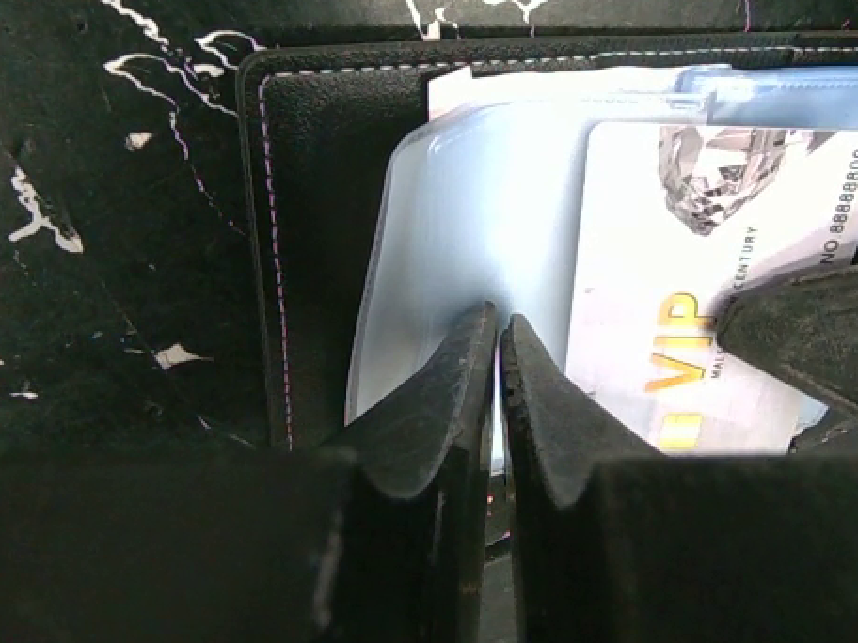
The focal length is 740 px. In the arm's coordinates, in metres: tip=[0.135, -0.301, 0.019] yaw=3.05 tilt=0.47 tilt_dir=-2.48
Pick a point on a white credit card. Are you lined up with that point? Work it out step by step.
White credit card: at (699, 213)
Where the gripper would land: (488, 313)
Error right in the image ≈ 0.037 m
Error up in the image ≈ 0.024 m
Image right, in the arm's axes = (cos(yaw), sin(yaw)) = (cos(3.05), sin(3.05)) = (-0.996, 0.091)
Image up, in the arm's axes = (-sin(yaw), cos(yaw)) = (-0.091, -0.996)
Move = error right × image right + error up × image up = 0.037 × (-0.996, 0.091) + 0.024 × (-0.091, -0.996) = (-0.039, -0.021) m
Goal = tip + move = (0.135, -0.301) + (-0.039, -0.021) = (0.096, -0.322) m
Distance to move = √((-0.039)² + (-0.021)²) = 0.044 m
Lined up (within 0.02 m)? 0.044 ≥ 0.02, so no
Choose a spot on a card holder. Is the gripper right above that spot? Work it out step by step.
Card holder: at (326, 113)
Where the gripper would land: (488, 313)
Error right in the image ≈ -0.028 m
Error up in the image ≈ 0.049 m
Image right, in the arm's axes = (cos(yaw), sin(yaw)) = (cos(3.05), sin(3.05)) = (-0.996, 0.091)
Image up, in the arm's axes = (-sin(yaw), cos(yaw)) = (-0.091, -0.996)
Move = error right × image right + error up × image up = -0.028 × (-0.996, 0.091) + 0.049 × (-0.091, -0.996) = (0.023, -0.051) m
Goal = tip + move = (0.135, -0.301) + (0.023, -0.051) = (0.158, -0.352) m
Distance to move = √(0.023² + (-0.051)²) = 0.056 m
Lined up (within 0.02 m)? 0.056 ≥ 0.02, so no
